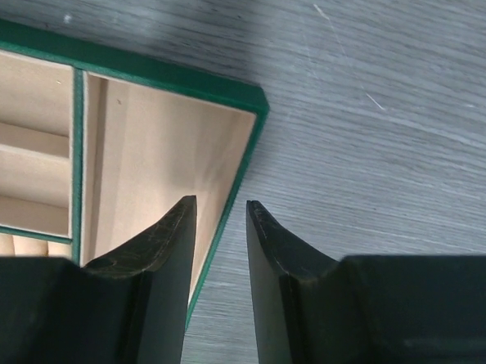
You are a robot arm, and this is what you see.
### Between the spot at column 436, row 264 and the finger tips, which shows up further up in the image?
the finger tips

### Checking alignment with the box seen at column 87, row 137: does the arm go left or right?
left

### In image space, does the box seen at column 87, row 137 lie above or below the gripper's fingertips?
above

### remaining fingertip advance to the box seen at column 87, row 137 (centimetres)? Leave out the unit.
0.7

